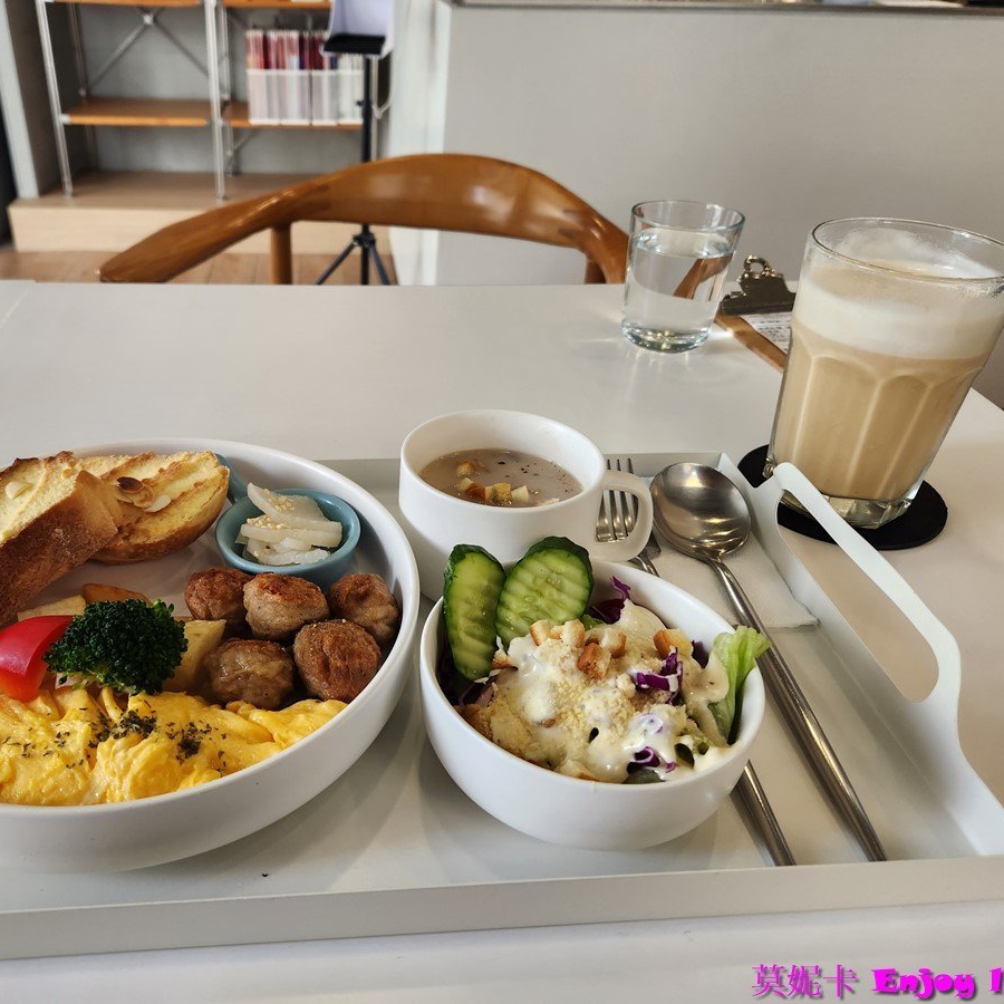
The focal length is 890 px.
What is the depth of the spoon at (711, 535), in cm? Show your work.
Opposite edges: (650, 487), (885, 854)
Actual span parallel to the image plane ~ 17.5 cm
Span in pixels = sqrt((885 - 650)**2 + (854 - 487)**2) = 436 px
Distance from the camera = focal length * actual span / span in pixels = 890 * 17.5 / 436 = 35.7 cm
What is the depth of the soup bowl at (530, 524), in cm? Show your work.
Opposite edges: (398, 504), (653, 505)
Actual span parallel to the image plane ~ 10.7 cm
Span in pixels = sqrt((653 - 398)**2 + (505 - 504)**2) = 255 px
Distance from the camera = focal length * actual span / span in pixels = 890 * 10.7 / 255 = 37.3 cm
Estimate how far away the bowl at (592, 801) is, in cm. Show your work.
Opposite edges: (421, 704), (766, 704)
Actual span parallel to the image plane ~ 11.2 cm
Span in pixels = 766 - 421 = 345 px
Distance from the camera = focal length * actual span / span in pixels = 890 * 11.2 / 345 = 28.9 cm
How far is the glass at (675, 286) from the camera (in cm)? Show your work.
Opposite edges: (682, 201), (682, 352)
Actual span parallel to the image plane ~ 10.4 cm
Span in pixels = 352 - 201 = 151 px
Distance from the camera = focal length * actual span / span in pixels = 890 * 10.4 / 151 = 61.3 cm
